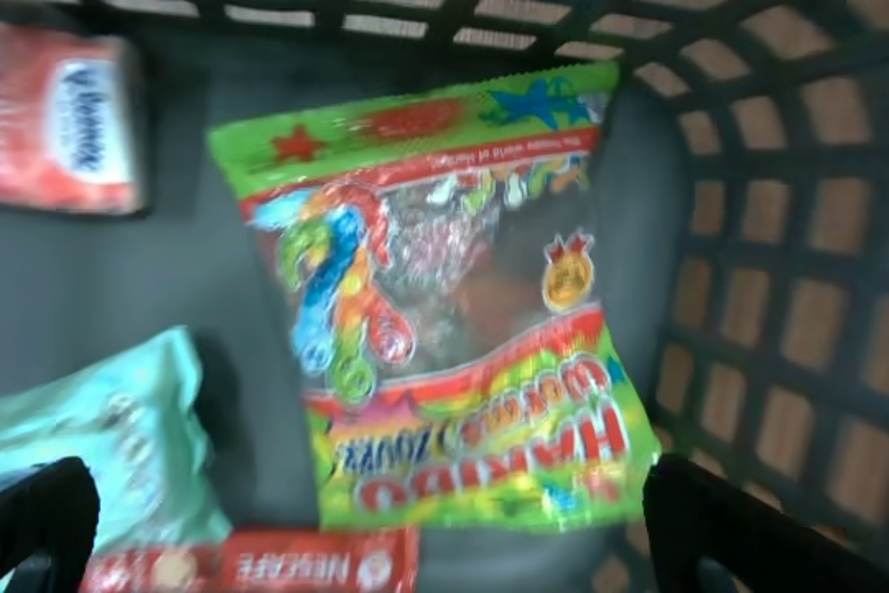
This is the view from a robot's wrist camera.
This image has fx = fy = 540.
<question>Could you check if the soft pale blue packet at (27, 445) is to the left or right of the grey plastic basket at (767, 247) in this image?</question>
<answer>Left.</answer>
<question>Hey, is the thin red bar at (290, 564) at most 2.5 in away from the gripper's fingertips if you measure in a straight line? Reply YES or NO.</question>
<answer>NO.</answer>
<question>Relative to the red pack at (4, 107), is the gripper on the right or the left in this photo?</question>
<answer>Right.</answer>
